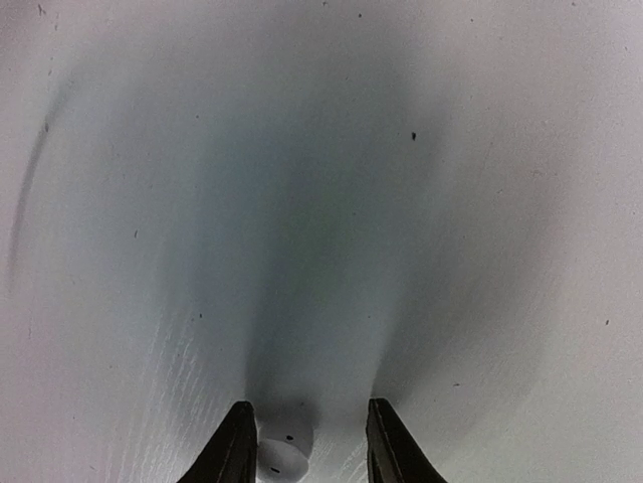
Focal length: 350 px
- the point at (348, 187) depth from viewpoint: 0.087 m
- the point at (554, 102) camera depth: 0.080 m
- dist the point at (234, 338) to the point at (554, 102): 0.117 m
- estimated depth of the point at (458, 282): 0.088 m
